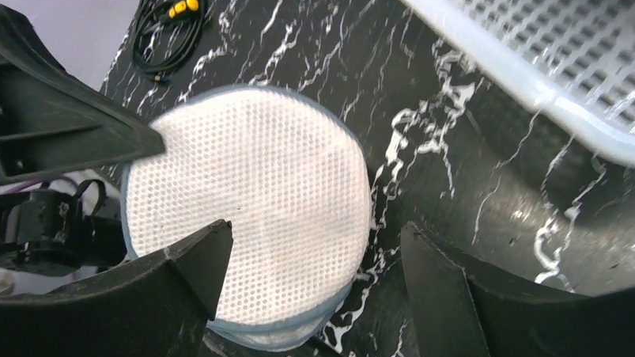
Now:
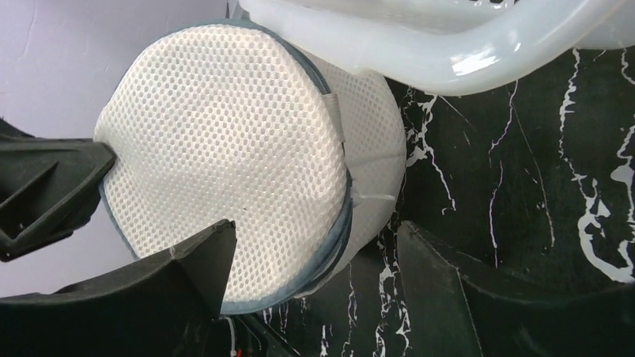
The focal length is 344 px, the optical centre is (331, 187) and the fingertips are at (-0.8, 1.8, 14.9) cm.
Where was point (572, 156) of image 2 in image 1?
[549, 191]
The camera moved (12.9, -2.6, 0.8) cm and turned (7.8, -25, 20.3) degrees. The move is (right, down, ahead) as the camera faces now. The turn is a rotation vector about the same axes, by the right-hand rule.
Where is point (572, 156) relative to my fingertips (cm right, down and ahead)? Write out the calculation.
In image 1: (549, 191)
Lens distortion: small
Without the rotation = (549, 191) rotated by (-7.8, 25, -20.3) degrees = (848, 99)
Shift in x = 848 - 572 = 276 px
Pixels from centre = 848 - 331 = 517 px
Depth = (focal length * move right - pixels from centre * move ahead) / shift = (344 * 12.9 - 517 * 0.8) / 276 = (4437.6 - 413.6) / 276 = 4024 / 276 = 14.6 cm
Right of the camera: about 10.4 cm
Down from the camera: about -1.4 cm
From the fingertips = (right, down, depth) - fingertips = (10.4, -1.4, 14.6) - (-0.8, 1.8, 14.9) = (11.2, -3.2, -0.3) cm
Would closing now pinch that exact spot? no
